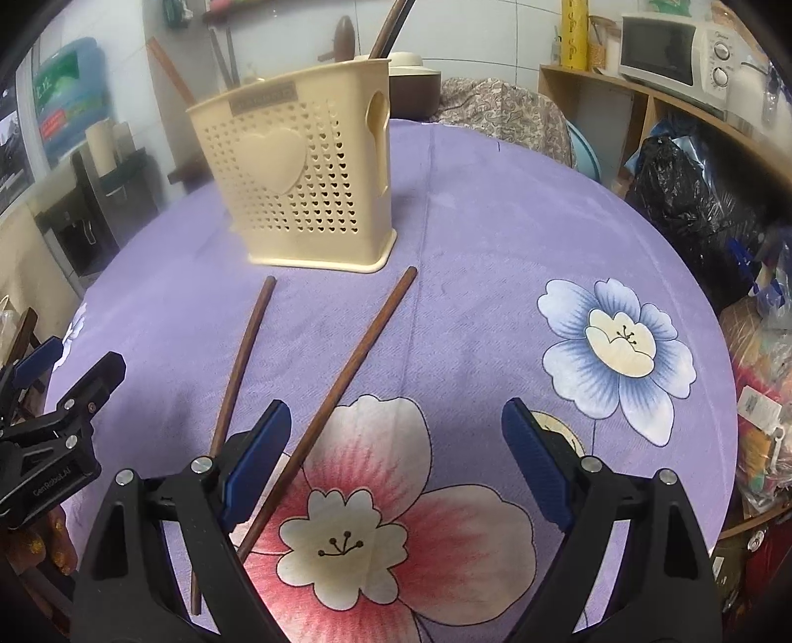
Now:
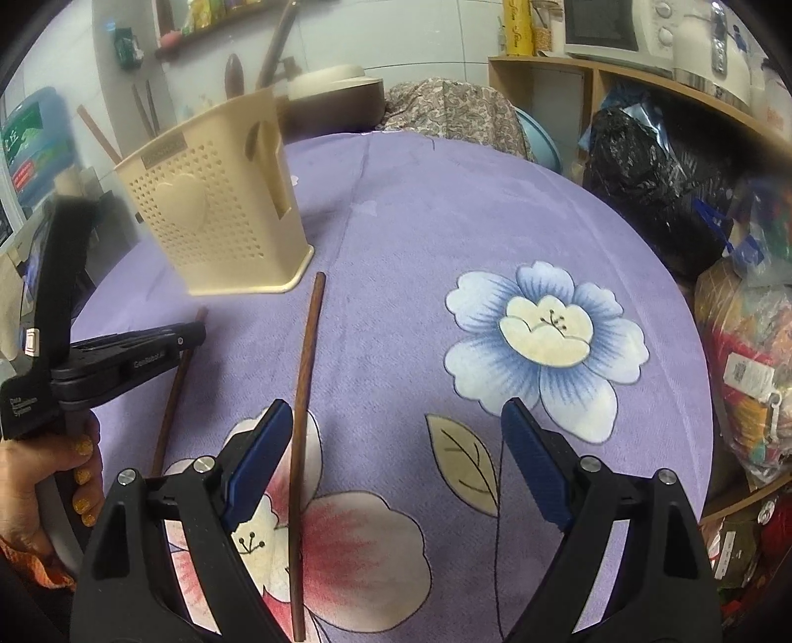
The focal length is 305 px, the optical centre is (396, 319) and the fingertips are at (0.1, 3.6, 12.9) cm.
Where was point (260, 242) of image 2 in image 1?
[357, 216]
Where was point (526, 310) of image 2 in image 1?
[605, 322]
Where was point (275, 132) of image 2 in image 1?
[386, 105]
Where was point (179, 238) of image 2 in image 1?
[255, 199]
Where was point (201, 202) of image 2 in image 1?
[298, 163]
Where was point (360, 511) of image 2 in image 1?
[472, 504]
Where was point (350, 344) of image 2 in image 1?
[452, 335]
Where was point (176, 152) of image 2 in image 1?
[280, 102]
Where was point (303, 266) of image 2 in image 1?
[388, 249]
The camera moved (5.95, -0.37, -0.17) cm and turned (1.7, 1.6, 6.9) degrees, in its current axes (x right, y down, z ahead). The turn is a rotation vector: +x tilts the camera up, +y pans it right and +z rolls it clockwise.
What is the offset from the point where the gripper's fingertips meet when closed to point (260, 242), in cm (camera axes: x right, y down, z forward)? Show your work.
Match in image 1: (357, 216)
Lens distortion: too large to triangulate
Estimated depth ~ 20.0 cm
Right of the camera ~ -9.9 cm
Down from the camera ~ -5.6 cm
Offset = (right, down, depth) - fingertips = (-9.9, -5.6, 20.0) - (0.1, 3.6, 12.9) = (-10.0, -9.2, 7.1) cm
Would the fingertips close on that exact spot? no
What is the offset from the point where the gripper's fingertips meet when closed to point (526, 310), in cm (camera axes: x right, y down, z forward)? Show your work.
Match in image 1: (605, 322)
Lens distortion: too large to triangulate
Estimated depth ~ 18.9 cm
Right of the camera ~ 8.7 cm
Down from the camera ~ -0.6 cm
Offset = (right, down, depth) - fingertips = (8.7, -0.6, 18.9) - (0.1, 3.6, 12.9) = (8.6, -4.2, 6.0) cm
Would the fingertips close on that exact spot? no
